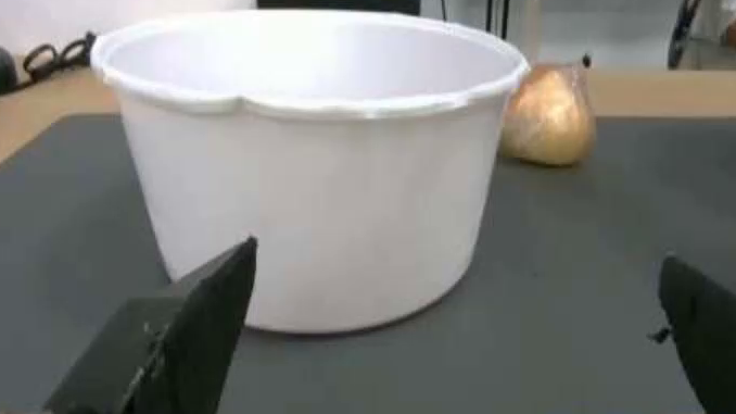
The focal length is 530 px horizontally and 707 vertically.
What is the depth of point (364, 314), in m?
0.261
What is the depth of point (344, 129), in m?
0.210
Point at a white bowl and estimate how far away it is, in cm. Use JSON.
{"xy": [314, 155], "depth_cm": 21.4}
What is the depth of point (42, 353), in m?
0.243
